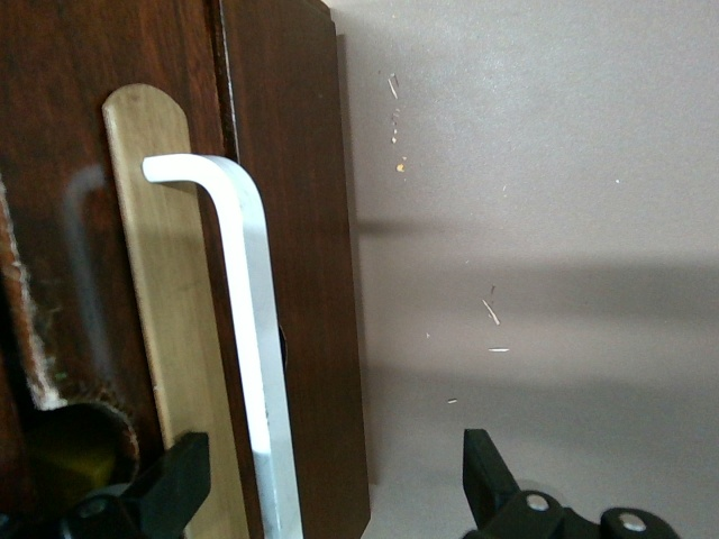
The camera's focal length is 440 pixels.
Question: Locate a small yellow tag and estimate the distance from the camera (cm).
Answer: not visible

Question: How far are you from the handle? Measure from the fingertips. Measure in cm. Round it.
Answer: 6

